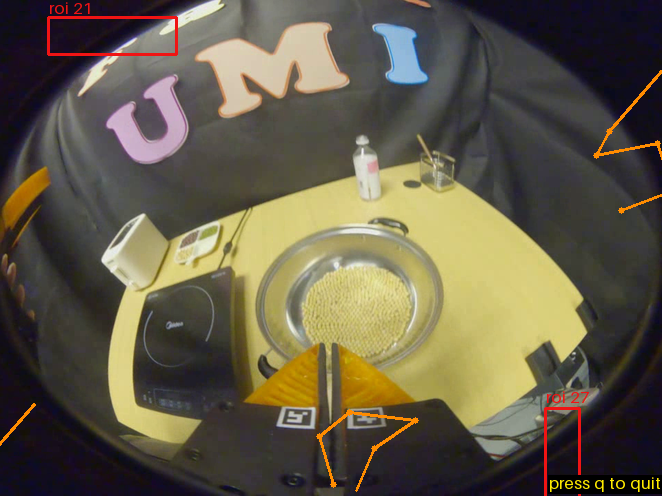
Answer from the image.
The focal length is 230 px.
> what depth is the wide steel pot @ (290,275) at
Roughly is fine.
37 centimetres
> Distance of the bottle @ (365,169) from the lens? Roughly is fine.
50 centimetres
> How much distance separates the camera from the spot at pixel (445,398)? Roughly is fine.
20 centimetres
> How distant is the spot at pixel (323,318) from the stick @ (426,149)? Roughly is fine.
56 centimetres
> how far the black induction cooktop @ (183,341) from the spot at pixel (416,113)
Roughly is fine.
89 centimetres
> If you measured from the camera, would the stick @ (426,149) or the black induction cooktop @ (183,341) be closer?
The black induction cooktop
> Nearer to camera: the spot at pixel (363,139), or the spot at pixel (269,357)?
The spot at pixel (269,357)
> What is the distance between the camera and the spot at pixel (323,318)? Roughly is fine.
35 centimetres
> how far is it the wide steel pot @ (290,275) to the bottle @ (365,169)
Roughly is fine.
33 centimetres
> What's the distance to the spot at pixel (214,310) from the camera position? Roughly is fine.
33 centimetres
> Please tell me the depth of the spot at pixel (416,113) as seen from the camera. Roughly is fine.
54 centimetres
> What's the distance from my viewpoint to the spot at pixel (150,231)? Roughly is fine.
53 centimetres
